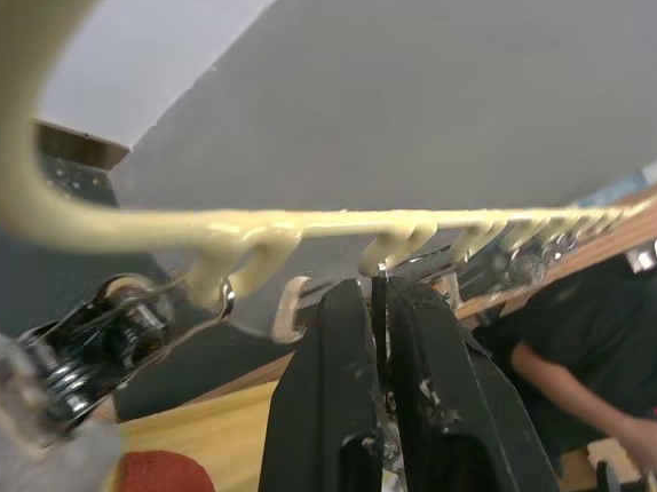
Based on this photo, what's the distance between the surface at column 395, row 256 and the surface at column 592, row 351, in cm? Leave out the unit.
107.1
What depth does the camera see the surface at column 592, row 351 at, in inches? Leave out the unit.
38.3
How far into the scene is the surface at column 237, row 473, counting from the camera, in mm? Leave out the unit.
301
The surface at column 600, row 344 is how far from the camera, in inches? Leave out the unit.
38.1
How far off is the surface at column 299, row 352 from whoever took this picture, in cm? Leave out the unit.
7.4
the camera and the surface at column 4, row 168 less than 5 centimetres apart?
No.
